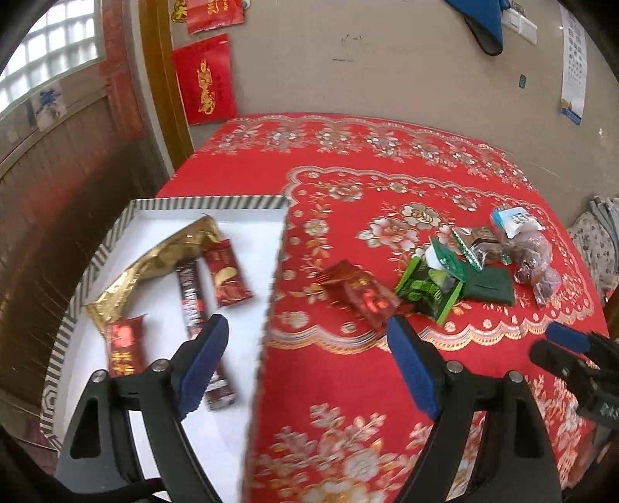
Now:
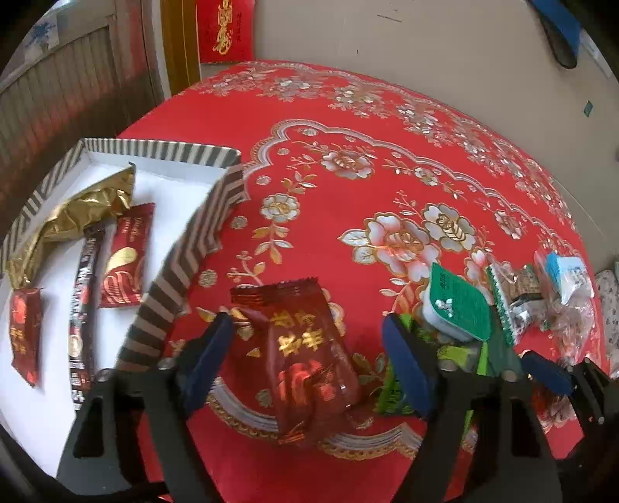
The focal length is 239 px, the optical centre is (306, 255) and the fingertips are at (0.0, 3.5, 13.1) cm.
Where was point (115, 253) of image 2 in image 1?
[218, 272]
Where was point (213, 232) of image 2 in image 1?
[283, 248]
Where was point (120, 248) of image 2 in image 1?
[220, 269]
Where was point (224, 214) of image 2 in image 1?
[286, 237]
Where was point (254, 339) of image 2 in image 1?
[330, 298]
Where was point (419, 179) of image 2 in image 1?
[394, 190]
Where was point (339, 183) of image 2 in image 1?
[345, 205]
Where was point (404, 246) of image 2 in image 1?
[394, 233]
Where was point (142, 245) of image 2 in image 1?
[235, 264]
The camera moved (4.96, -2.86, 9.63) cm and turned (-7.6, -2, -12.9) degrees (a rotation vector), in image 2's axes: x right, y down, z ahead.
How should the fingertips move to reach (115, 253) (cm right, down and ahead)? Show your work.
Match in image 1: (218, 272)
Lens distortion: too large to triangulate
Estimated depth ~ 11.7 cm
Right of the camera ~ -12.3 cm
Down from the camera ~ -0.1 cm
Offset = (right, down, depth) - fingertips = (-12.3, -0.1, 11.7) - (0.0, 3.5, 13.1) = (-12.3, -3.6, -1.4) cm
Between the fingers? no
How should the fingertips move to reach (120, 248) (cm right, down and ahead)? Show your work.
Match in image 1: (220, 269)
Lens distortion: too large to triangulate
Estimated depth ~ 12.0 cm
Right of the camera ~ -12.1 cm
Down from the camera ~ -0.5 cm
Offset = (right, down, depth) - fingertips = (-12.1, -0.5, 12.0) - (0.0, 3.5, 13.1) = (-12.1, -4.0, -1.1) cm
Between the fingers? no
